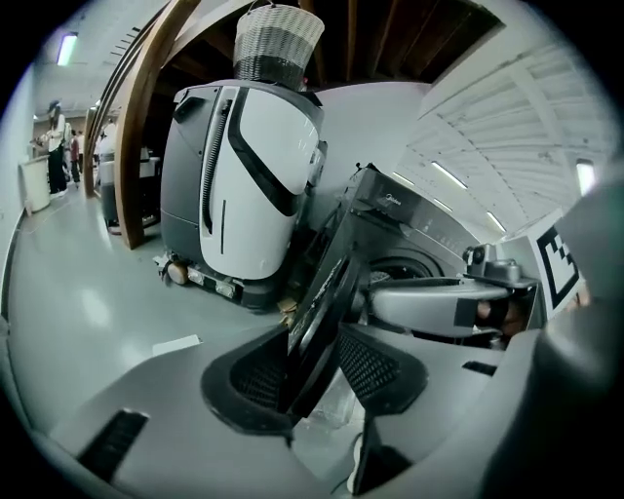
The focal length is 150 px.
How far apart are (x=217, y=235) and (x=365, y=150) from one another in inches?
68.77

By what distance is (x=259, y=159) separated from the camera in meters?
0.45

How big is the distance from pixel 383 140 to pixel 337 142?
0.55m

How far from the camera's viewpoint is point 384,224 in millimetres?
405

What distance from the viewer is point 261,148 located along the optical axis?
17.10 inches

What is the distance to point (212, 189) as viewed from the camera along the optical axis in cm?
46.9

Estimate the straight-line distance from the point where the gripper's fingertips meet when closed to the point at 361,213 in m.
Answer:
0.37

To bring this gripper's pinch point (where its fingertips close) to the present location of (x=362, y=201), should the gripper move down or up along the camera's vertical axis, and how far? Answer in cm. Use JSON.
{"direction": "up", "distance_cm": 19.7}

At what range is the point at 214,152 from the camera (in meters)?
0.41

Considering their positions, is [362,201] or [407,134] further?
[407,134]

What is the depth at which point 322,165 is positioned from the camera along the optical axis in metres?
1.24

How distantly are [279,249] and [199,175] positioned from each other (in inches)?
18.31

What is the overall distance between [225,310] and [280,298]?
0.34m

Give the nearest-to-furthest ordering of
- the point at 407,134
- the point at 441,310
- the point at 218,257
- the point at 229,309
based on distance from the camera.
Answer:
the point at 441,310 → the point at 218,257 → the point at 229,309 → the point at 407,134

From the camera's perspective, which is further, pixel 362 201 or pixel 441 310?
pixel 362 201

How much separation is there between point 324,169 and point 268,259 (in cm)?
140.6

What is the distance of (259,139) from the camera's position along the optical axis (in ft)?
1.38

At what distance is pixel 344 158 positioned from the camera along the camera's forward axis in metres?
1.52

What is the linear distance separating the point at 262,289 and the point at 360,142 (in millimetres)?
1795

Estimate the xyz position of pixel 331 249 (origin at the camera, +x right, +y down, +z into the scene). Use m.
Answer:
(0.064, -0.004, 0.480)

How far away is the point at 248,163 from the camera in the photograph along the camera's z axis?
1.457 feet

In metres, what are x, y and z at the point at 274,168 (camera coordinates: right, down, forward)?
(-0.137, -0.301, 0.479)

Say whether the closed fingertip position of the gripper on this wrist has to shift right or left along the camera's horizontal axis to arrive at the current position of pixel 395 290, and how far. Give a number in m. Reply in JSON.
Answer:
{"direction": "right", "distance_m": 0.053}

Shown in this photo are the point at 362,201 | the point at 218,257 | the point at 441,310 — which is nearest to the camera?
the point at 441,310

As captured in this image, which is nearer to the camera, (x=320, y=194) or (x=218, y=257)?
(x=218, y=257)

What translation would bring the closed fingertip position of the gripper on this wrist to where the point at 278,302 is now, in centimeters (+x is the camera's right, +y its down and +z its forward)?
(-22.4, 27.3, 78.1)

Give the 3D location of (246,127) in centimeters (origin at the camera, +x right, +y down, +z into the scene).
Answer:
(-22.7, -42.6, 38.9)
